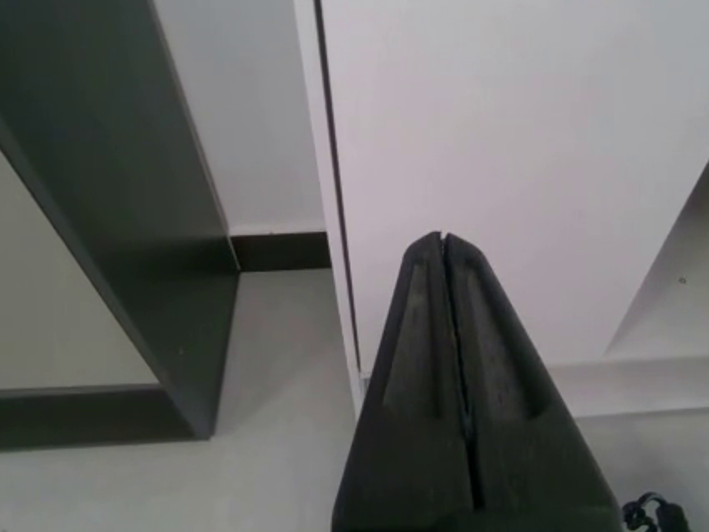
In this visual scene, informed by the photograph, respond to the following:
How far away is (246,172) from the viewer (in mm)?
617

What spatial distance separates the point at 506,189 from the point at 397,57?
4.27 inches

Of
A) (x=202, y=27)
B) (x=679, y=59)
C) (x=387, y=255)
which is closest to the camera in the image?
(x=679, y=59)

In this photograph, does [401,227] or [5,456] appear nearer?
[401,227]

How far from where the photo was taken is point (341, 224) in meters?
0.348

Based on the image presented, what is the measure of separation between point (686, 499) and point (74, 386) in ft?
1.898

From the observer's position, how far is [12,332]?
0.420 meters

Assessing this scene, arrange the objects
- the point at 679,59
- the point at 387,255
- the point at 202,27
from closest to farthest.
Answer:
1. the point at 679,59
2. the point at 387,255
3. the point at 202,27

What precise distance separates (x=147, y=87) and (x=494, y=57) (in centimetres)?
31.7

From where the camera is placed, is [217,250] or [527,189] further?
[217,250]

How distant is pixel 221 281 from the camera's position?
2.114 ft

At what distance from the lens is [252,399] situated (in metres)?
0.605

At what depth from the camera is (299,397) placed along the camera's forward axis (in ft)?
1.978

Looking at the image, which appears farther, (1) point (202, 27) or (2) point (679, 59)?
(1) point (202, 27)

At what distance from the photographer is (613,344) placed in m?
0.474

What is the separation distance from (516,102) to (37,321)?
360mm

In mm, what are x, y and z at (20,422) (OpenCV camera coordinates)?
(-340, 161, 582)

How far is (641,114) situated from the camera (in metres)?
0.287

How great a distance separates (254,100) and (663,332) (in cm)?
44.9

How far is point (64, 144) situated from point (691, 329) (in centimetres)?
51.8

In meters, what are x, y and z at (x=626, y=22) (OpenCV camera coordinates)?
(0.129, -0.116, 0.250)

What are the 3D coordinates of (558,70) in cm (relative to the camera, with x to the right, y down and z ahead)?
(10.2, -9.8, 26.8)

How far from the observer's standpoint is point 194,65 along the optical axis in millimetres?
528
